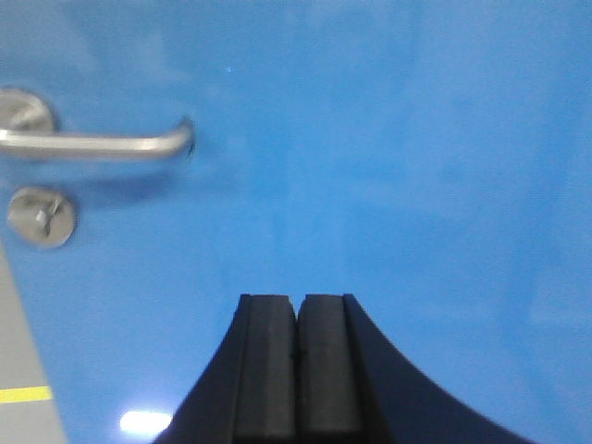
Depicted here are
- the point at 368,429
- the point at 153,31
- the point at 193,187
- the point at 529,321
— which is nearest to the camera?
the point at 368,429

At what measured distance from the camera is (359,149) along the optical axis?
384 mm

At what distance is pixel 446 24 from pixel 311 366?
12.79 inches

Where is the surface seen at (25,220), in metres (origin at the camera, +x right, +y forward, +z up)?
(-0.231, 0.395, -0.012)

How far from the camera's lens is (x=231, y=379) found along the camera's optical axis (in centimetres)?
8.4

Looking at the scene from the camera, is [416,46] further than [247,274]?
No

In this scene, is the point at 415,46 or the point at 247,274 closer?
the point at 415,46

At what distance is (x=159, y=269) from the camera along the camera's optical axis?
16.90 inches

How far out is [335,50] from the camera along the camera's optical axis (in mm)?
351

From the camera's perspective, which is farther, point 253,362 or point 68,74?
point 68,74

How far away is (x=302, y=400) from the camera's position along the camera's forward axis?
0.273 feet

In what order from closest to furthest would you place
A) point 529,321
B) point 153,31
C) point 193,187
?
point 153,31 → point 193,187 → point 529,321

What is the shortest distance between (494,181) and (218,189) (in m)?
0.24

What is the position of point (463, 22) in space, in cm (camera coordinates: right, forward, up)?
(12.6, 34.5, 13.8)

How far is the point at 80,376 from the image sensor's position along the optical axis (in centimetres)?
48.3

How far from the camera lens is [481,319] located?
1.531 feet

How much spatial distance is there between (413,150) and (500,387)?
0.30 metres

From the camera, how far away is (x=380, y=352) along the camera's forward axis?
0.09 m

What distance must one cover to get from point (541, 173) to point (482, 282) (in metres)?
0.12

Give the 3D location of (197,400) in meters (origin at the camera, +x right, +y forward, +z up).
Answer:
(-0.017, 0.078, -0.033)

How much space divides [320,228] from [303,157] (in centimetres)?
7.0

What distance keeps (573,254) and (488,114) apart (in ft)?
0.57

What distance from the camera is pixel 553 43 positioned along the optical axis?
13.92 inches
